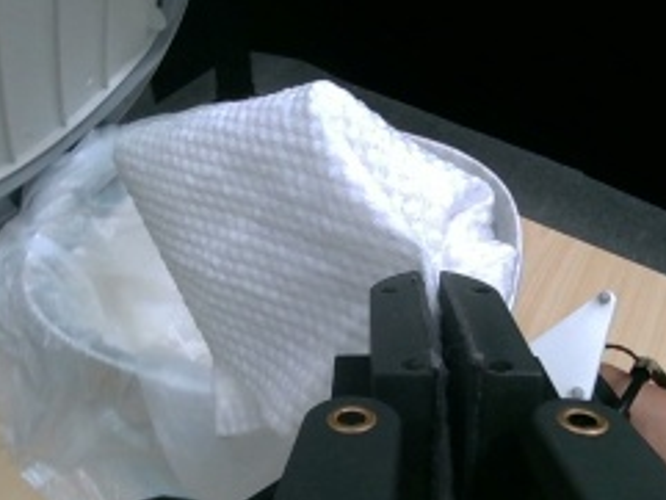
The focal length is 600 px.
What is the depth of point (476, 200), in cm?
15.3
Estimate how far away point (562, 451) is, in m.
0.065
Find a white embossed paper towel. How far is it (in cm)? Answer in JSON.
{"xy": [299, 205], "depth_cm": 13.3}
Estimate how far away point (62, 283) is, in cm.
25.1
